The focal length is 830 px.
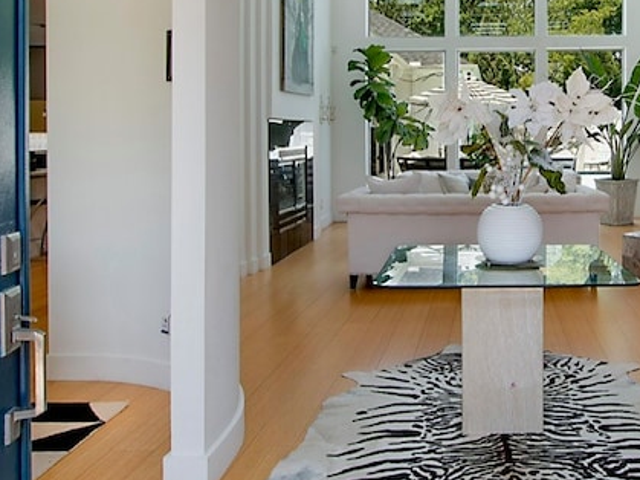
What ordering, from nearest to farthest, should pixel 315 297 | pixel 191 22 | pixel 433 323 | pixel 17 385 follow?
pixel 17 385 < pixel 191 22 < pixel 433 323 < pixel 315 297

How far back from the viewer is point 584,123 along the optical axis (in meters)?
3.28

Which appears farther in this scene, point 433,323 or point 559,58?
point 559,58

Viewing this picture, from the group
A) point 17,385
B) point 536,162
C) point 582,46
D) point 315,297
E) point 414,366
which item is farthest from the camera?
point 582,46

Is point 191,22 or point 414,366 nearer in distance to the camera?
point 191,22

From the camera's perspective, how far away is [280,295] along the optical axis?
6217mm

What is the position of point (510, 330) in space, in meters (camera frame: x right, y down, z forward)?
(0.75, 0.36, 3.24)

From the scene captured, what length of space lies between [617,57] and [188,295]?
9.29 m

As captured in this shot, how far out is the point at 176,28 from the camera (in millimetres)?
2927

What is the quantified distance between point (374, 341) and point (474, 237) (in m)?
1.69

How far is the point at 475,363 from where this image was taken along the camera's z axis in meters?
3.28

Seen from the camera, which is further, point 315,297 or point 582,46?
point 582,46

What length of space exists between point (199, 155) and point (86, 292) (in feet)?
5.83

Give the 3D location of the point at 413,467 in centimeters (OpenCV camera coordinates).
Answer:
(34, 80, 306)

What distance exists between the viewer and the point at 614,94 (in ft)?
34.3

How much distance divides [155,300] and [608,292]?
10.6 ft

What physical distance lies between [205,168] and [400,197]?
3342 mm

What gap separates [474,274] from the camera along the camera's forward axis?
3.36 meters

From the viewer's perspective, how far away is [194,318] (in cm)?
300

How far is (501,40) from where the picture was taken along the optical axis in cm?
1114

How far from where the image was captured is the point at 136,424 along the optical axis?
12.7 feet

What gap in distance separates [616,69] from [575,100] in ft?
26.3

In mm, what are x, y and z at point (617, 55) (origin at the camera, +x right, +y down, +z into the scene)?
(4042, -2494, 10712)
